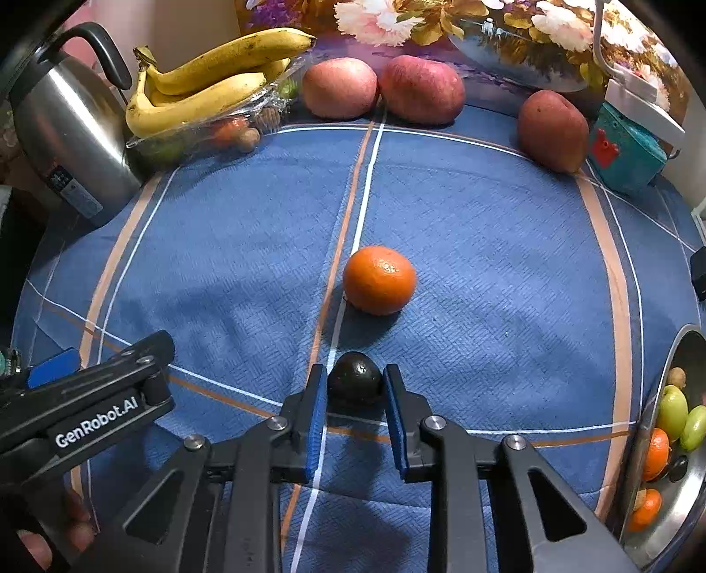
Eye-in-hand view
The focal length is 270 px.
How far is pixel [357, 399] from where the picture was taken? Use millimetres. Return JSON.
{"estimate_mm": 121}
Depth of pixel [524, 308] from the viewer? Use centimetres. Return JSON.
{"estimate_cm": 13.7}
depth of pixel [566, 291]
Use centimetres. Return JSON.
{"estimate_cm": 13.7}
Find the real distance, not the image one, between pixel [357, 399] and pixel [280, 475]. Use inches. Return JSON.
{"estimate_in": 2.4}
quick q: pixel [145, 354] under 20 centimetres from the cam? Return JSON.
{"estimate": true}
